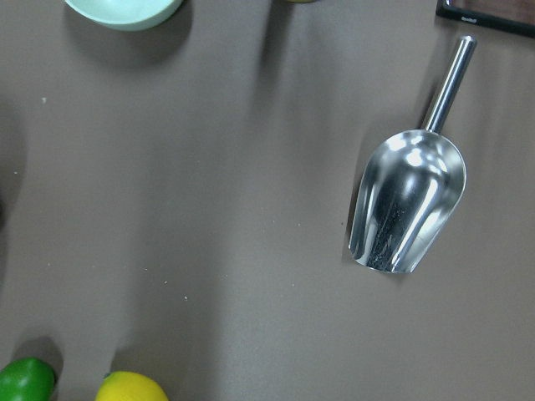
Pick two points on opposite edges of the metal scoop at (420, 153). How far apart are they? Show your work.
Real size ≈ 8.0 cm
Opposite edges: (394, 136), (465, 181)
Size in pixels = √((465 − 394)² + (181 − 136)²) = 84 px
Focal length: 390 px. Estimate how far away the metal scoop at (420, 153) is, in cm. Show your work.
Depth = focal length × real size ÷ size in pixels = 390 × 8.0 ÷ 84 = 37.1 cm
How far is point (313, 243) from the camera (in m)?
0.408
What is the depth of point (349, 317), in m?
0.407
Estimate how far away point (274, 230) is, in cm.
40.7
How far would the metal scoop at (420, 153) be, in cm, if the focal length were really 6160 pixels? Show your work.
Depth = focal length × real size ÷ size in pixels = 6160 × 8.0 ÷ 84 = 586.7 cm
